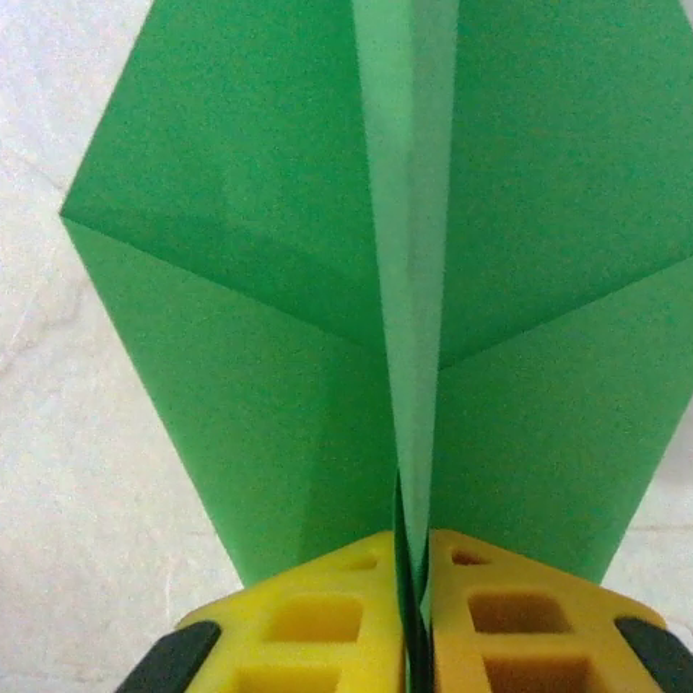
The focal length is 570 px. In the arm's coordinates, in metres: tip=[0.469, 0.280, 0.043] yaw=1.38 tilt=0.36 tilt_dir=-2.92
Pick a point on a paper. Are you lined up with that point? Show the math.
Paper: pixel (524, 318)
Going straight down, the gripper lands at: (430, 504)
Gap right in the picture ≈ 0.017 m
Gap up in the picture ≈ 0.041 m
Picture right, in the arm's axes = (cos(yaw), sin(yaw)) = (cos(1.38), sin(1.38)) = (0.190, 0.982)
Picture up, in the arm's axes = (-sin(yaw), cos(yaw)) = (-0.982, 0.190)
Move = gap right · picture right + gap up · picture up = 0.017 · (0.190, 0.982) + 0.041 · (-0.982, 0.190) = (-0.037, 0.024) m
New position = tip + move = (0.469, 0.280) + (-0.037, 0.024) = (0.432, 0.304) m
Length of the move = √((-0.037)² + 0.024²) = 0.044 m
Lined up (within 0.02 m)? 0.044 ≥ 0.02, so no
